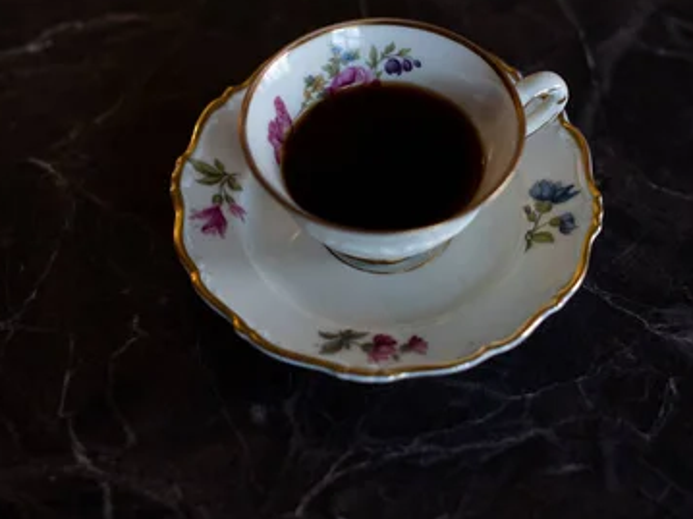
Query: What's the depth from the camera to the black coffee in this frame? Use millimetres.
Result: 537
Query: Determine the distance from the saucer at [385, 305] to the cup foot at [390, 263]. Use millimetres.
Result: 14
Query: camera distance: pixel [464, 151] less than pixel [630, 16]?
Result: yes
